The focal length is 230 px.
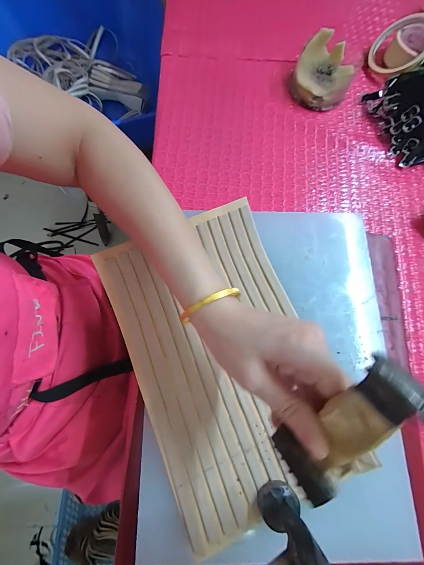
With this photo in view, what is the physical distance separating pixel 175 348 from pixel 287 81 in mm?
475

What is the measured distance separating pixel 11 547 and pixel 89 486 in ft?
3.063

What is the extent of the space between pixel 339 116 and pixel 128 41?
799 millimetres

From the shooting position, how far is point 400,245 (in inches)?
13.43

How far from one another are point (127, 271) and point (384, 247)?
12.94 inches

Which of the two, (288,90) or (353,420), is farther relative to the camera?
(288,90)

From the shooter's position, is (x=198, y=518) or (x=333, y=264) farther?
(x=333, y=264)

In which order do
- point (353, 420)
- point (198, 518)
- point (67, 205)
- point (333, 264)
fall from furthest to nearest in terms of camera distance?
point (67, 205) > point (333, 264) > point (198, 518) > point (353, 420)

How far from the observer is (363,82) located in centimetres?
43.6

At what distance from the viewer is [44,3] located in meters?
0.845

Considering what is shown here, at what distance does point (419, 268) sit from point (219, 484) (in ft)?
1.218

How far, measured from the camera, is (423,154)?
1.215ft

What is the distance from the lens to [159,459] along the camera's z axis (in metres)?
0.216

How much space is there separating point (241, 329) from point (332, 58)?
49.2cm

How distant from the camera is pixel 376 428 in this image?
102 millimetres

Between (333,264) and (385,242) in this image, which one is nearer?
(333,264)

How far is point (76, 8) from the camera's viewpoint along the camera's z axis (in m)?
0.818

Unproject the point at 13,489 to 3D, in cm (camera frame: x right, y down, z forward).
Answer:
(-77.5, 81.1, 85.0)

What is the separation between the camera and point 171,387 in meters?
0.235

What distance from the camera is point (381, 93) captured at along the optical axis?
0.388m

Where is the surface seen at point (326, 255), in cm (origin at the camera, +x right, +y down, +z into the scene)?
(13.7, -3.0, 28.6)

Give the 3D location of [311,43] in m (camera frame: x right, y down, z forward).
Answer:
(0.153, -0.367, 0.386)

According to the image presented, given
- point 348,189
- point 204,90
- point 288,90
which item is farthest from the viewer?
point 204,90
